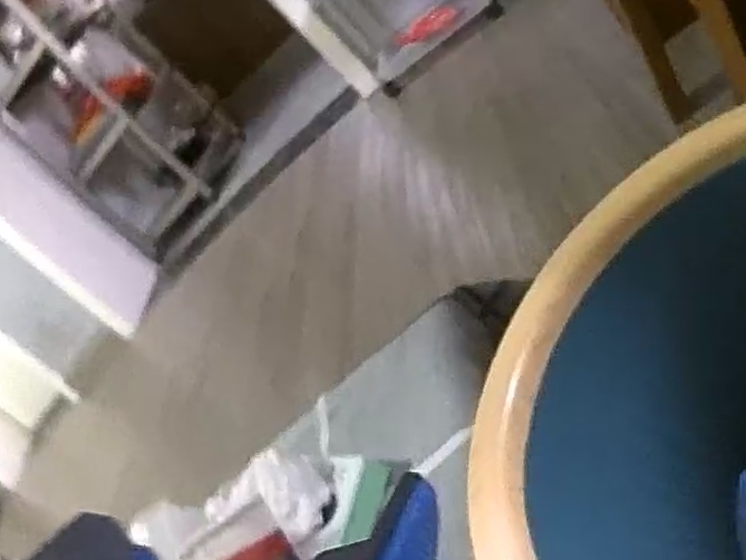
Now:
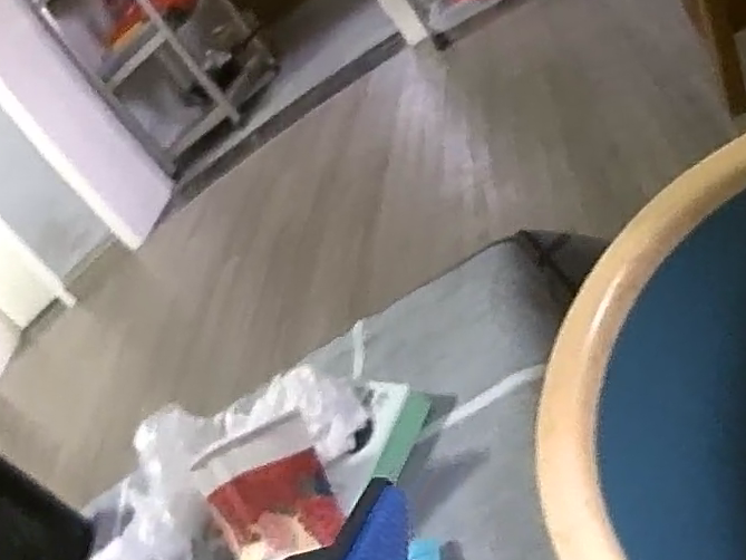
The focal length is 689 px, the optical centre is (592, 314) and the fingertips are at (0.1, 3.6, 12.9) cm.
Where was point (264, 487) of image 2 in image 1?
out of view
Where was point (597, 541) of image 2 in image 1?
out of view
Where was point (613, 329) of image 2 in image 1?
[534, 382]
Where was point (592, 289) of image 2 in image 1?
[510, 345]
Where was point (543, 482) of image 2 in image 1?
[476, 545]
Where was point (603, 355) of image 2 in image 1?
[526, 408]
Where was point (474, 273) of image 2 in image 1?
[418, 336]
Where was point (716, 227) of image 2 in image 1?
[626, 262]
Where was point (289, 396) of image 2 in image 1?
[257, 481]
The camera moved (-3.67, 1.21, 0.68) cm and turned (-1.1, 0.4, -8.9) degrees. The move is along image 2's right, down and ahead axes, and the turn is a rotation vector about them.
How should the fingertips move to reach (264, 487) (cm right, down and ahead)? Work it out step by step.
Match in image 1: out of view, so can't triangulate
Estimated depth: about 27.0 cm
Right of the camera: about -14.3 cm
Down from the camera: about 7.6 cm
From the fingertips = (right, down, depth) - fingertips = (-14.3, 7.6, 27.0) - (0.1, 3.6, 12.9) = (-14.4, 4.0, 14.1) cm
Between the fingers? no
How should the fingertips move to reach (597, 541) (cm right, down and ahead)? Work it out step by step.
Match in image 1: out of view, so can't triangulate
Estimated depth: about 19.9 cm
Right of the camera: about 0.1 cm
Down from the camera: about 6.8 cm
From the fingertips = (right, down, depth) - fingertips = (0.1, 6.8, 19.9) - (0.1, 3.6, 12.9) = (0.0, 3.2, 7.0) cm
Between the fingers? no
